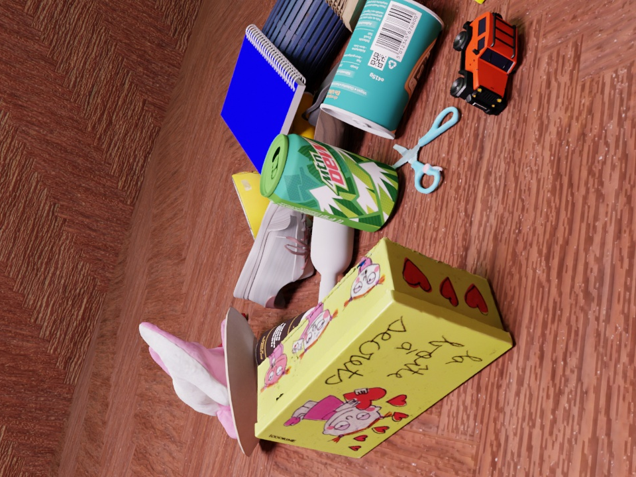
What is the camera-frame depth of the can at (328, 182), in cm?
70.0
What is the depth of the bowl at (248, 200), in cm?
99.6
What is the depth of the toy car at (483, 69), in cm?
58.6
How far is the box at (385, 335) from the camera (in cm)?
53.6
